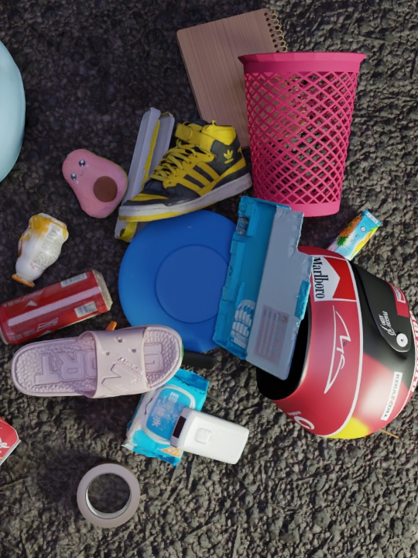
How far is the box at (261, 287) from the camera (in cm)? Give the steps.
Opposite edges: (282, 205), (251, 364)
Actual size parallel to the image plane ~ 22.7 cm
Size in pixels = sqrt((282 - 251)**2 + (364 - 205)**2) = 162 px
Focal length ~ 710 px
Distance = focal length * actual size / size in pixels = 710 * 22.7 / 162 = 99.5 cm
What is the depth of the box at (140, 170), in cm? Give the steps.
Opposite edges: (160, 111), (129, 242)
Actual size parallel to the image plane ~ 20.7 cm
Size in pixels = sqrt((160 - 129)**2 + (242 - 111)**2) = 135 px
Distance = focal length * actual size / size in pixels = 710 * 20.7 / 135 = 108.9 cm
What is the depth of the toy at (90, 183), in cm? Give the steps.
Opposite edges: (61, 167), (122, 197)
Actual size parallel to the image plane ~ 10.5 cm
Size in pixels = sqrt((122 - 61)**2 + (197 - 167)**2) = 68 px
Distance = focal length * actual size / size in pixels = 710 * 10.5 / 68 = 109.6 cm
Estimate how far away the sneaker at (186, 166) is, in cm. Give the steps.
Opposite edges: (118, 217), (250, 173)
Actual size parallel to the image plane ~ 20.5 cm
Size in pixels = sqrt((250 - 118)**2 + (217 - 173)**2) = 139 px
Distance = focal length * actual size / size in pixels = 710 * 20.5 / 139 = 104.7 cm
